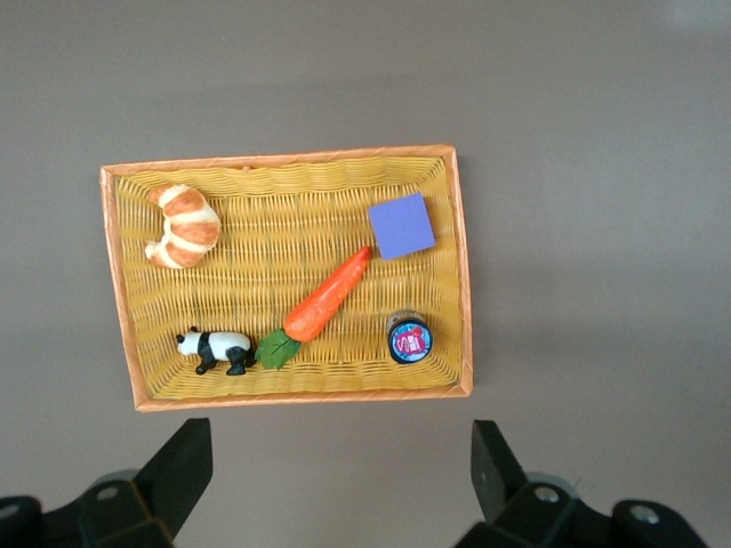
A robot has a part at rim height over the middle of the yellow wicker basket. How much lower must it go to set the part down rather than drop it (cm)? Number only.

6.3

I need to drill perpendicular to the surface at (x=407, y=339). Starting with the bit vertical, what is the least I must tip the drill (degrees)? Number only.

4

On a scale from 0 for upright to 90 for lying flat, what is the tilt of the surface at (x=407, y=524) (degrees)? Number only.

90

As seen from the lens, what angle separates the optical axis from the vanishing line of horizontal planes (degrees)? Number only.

85

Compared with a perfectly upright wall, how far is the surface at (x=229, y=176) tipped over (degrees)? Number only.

28

